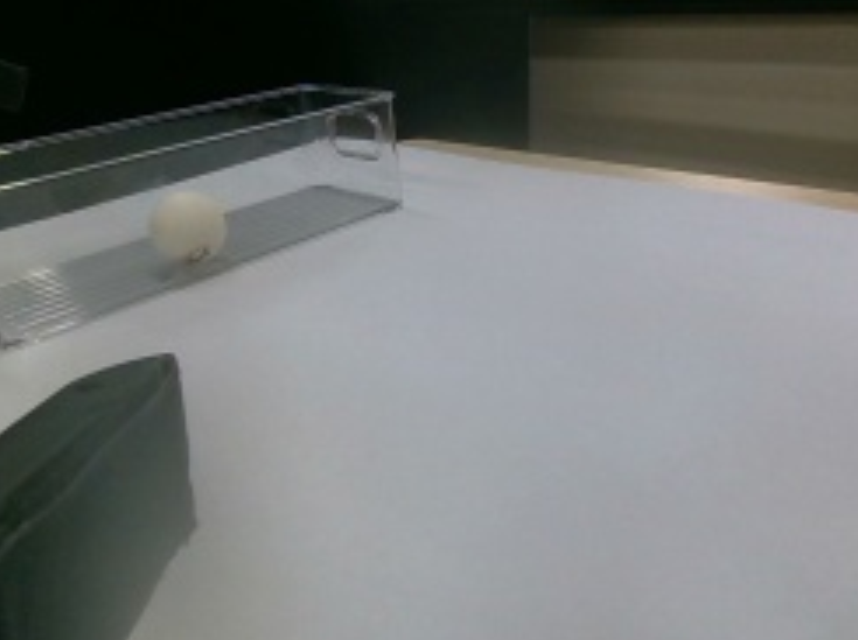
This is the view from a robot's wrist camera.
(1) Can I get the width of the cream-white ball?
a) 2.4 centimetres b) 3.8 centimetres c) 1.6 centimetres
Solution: b
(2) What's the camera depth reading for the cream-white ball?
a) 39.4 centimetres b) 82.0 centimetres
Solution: a
